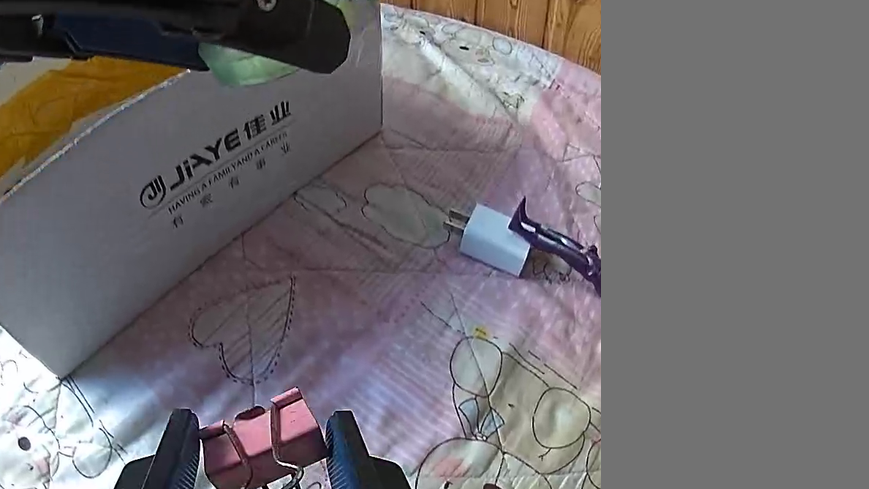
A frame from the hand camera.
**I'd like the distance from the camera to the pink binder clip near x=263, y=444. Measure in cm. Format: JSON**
{"value_cm": 10.7}

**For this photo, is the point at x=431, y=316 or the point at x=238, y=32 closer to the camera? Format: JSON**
{"value": "point at x=238, y=32"}

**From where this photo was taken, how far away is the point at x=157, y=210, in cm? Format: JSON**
{"value_cm": 22.4}

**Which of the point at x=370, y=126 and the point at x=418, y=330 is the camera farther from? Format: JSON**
{"value": "point at x=370, y=126"}

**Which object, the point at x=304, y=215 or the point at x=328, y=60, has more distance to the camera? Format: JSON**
{"value": "point at x=304, y=215"}

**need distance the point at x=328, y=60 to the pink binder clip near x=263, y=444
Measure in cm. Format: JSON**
{"value_cm": 9.8}

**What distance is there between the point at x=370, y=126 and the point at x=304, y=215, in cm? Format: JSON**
{"value_cm": 10.0}

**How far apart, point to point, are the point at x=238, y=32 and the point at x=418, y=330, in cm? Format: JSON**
{"value_cm": 19.2}

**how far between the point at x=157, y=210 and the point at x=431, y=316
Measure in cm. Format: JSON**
{"value_cm": 15.8}

